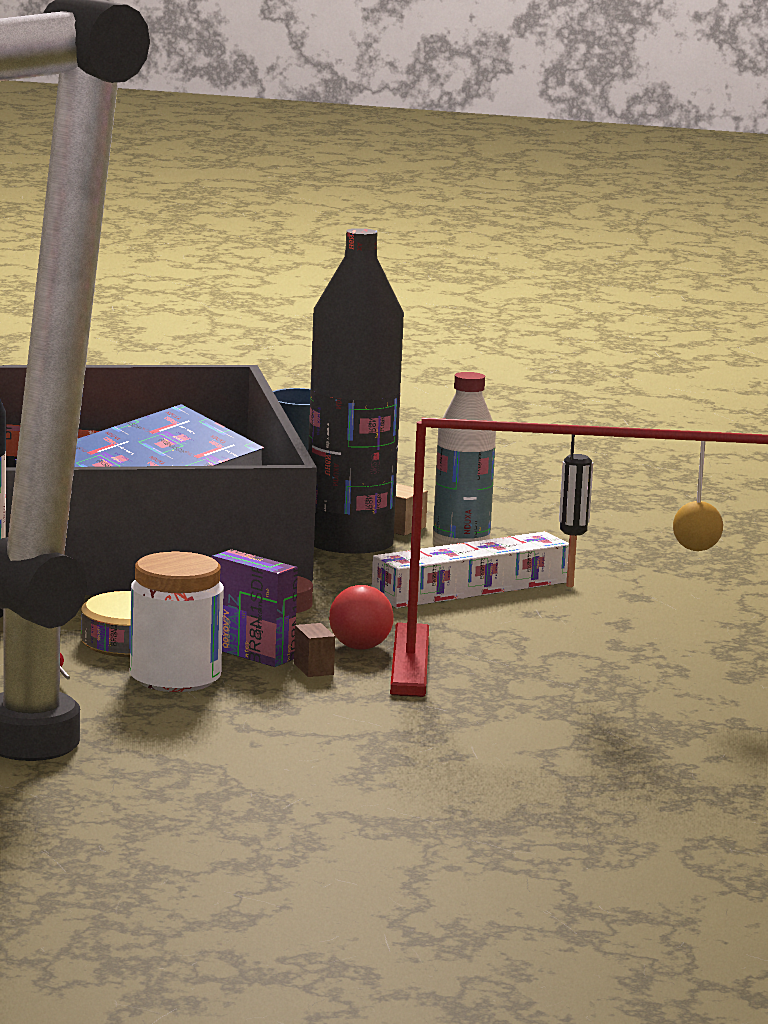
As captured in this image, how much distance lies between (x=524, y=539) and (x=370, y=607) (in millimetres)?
283

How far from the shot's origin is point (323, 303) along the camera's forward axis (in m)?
2.69

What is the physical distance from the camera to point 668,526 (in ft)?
9.42

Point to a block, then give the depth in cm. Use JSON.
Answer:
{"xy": [314, 649], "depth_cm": 238.8}

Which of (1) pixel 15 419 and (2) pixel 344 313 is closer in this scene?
(2) pixel 344 313

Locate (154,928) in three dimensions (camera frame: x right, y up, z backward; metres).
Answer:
(-0.156, -0.283, -1.902)

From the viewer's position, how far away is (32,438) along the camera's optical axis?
2.13 metres

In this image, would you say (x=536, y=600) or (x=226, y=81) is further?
(x=226, y=81)

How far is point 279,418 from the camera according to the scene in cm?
275.1

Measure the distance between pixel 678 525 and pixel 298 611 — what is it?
382mm

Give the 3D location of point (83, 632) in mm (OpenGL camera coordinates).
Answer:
(-262, -105, -2438)

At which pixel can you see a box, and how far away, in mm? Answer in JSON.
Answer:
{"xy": [473, 568], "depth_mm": 2614}

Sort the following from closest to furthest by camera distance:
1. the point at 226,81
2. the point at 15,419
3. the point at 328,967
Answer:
the point at 328,967 < the point at 15,419 < the point at 226,81

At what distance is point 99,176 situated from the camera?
210.1cm

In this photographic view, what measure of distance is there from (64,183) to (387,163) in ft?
9.52

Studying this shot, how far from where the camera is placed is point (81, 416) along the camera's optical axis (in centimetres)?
293.3

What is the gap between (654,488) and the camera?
3.01m

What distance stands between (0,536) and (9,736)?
349 millimetres

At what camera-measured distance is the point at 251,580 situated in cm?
240.8
